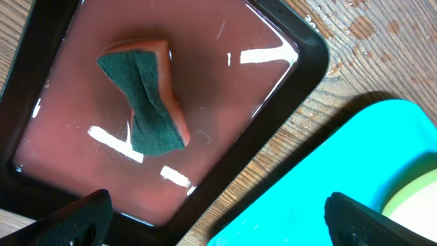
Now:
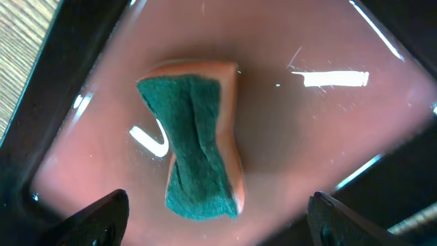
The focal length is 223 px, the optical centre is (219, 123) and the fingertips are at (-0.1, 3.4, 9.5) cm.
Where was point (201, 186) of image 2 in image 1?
[154, 128]
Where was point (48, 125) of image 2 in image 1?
[26, 102]
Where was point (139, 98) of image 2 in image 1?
[100, 69]
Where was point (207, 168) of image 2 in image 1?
[156, 115]
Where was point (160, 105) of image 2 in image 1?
[116, 73]
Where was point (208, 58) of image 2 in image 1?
[147, 38]
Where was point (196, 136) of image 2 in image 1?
[145, 92]
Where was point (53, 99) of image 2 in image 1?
[30, 79]
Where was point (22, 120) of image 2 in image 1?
[8, 98]
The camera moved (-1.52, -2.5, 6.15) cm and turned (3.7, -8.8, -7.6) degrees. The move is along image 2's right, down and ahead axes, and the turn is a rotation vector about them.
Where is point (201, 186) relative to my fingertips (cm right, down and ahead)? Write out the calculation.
Match in image 1: (154, 128)
Lens distortion: small
Corrected for the turn = (154, 128) rotated by (-3.7, 8.8, 7.6) degrees = (189, 136)
Parallax in y = 136 - 186 = -50 px
Pixels from centre = 136 - 123 = 13 px
Depth = (focal length * move down - pixels from centre * move ahead) / parallax = (223 * (-2.5) - 13 * 6.15) / (-50) = (-557.5 - 79.95) / (-50) = -637.45 / (-50) = 12.7 cm
Right of the camera = (x - centre x) * depth / focal length = (201 - 219) * 12.7 / 223 = -1.0 cm
Down from the camera = (y - centre y) * depth / focal length = (186 - 123) * 12.7 / 223 = 3.6 cm
Offset = (right, down, depth) - fingertips = (-1.0, 3.6, 12.7) - (-0.1, 3.4, 9.5) = (-0.9, 0.2, 3.2) cm
Is that point where the fingertips would close? no
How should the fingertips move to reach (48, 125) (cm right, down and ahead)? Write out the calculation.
Match in image 1: (26, 102)
Lens distortion: small
Corrected for the turn = (26, 102) rotated by (-3.7, 8.8, 7.6) degrees = (83, 98)
Parallax in x = 83 - 48 = 35 px
Pixels from centre = 83 - 219 = -136 px
Depth = (focal length * move right - pixels from centre * move ahead) / parallax = (223 * (-1.52) - (-136) * 6.15) / 35 = (-338.96 - (-836.4)) / 35 = 497.44 / 35 = 14.2 cm
Right of the camera = (x - centre x) * depth / focal length = (48 - 219) * 14.2 / 223 = -10.9 cm
Down from the camera = (y - centre y) * depth / focal length = (125 - 123) * 14.2 / 223 = 0.1 cm
Offset = (right, down, depth) - fingertips = (-10.9, 0.1, 14.2) - (-0.1, 3.4, 9.5) = (-10.8, -3.3, 4.7) cm
Is that point where the fingertips would close? no
